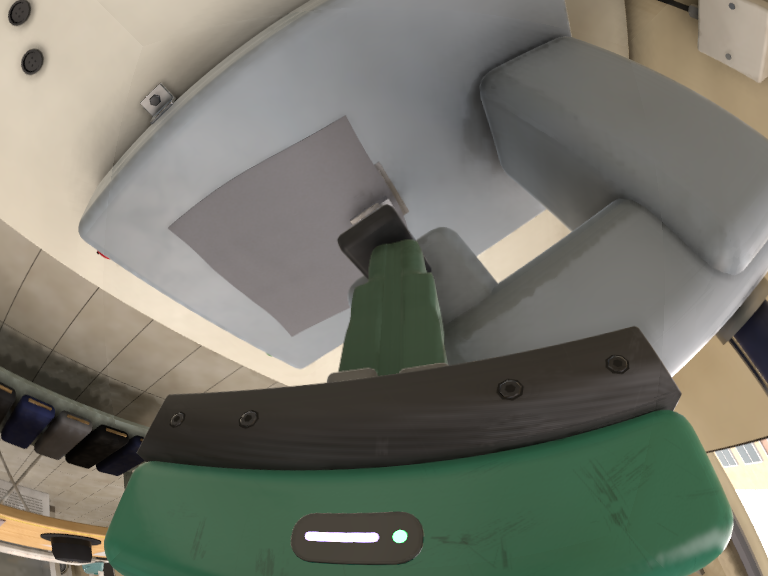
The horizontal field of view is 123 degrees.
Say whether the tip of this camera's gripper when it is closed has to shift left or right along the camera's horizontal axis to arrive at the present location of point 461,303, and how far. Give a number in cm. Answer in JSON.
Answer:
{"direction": "right", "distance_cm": 3.0}

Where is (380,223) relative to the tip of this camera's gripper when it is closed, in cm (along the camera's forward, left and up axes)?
(-1.0, 0.8, 1.5)

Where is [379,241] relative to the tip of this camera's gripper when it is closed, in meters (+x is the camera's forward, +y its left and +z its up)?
(-0.005, 0.009, 0.008)

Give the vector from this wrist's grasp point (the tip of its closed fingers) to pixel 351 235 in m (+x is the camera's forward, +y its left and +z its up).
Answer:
(-0.008, 0.020, 0.010)

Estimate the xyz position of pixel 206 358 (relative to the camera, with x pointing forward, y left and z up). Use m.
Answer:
(1.629, 0.896, -0.356)

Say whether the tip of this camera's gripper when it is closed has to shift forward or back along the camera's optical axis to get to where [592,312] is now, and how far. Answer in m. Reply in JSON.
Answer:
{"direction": "back", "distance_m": 0.023}

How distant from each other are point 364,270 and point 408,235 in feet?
0.081

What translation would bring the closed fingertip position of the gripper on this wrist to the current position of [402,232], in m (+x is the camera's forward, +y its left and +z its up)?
(-0.003, -0.001, 0.012)

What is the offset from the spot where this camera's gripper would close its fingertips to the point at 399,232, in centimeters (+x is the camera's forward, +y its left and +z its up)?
(-0.4, 0.0, 1.2)

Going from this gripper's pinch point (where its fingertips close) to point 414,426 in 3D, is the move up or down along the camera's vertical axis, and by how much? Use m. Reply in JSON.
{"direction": "down", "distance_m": 0.034}

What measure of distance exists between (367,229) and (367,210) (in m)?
0.130

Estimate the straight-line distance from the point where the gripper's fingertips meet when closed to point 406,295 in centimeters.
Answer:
4.4

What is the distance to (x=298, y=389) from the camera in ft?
0.229

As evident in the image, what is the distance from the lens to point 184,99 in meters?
0.190

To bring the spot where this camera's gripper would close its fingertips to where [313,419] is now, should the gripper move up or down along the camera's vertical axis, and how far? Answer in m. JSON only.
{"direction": "down", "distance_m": 0.035}

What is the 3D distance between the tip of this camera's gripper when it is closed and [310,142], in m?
0.125

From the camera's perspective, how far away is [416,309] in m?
0.104

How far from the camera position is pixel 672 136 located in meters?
0.129

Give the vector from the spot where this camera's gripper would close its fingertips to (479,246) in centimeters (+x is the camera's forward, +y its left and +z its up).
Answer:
(22.0, -9.6, 3.4)
